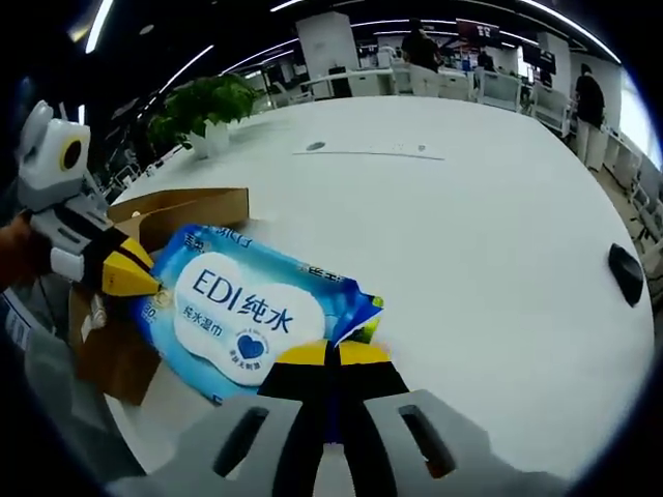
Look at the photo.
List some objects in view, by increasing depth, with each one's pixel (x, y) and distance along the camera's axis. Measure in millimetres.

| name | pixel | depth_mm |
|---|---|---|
| green potted plant | [197, 114] | 470 |
| white office chair | [425, 82] | 1767 |
| white office chair | [401, 75] | 2025 |

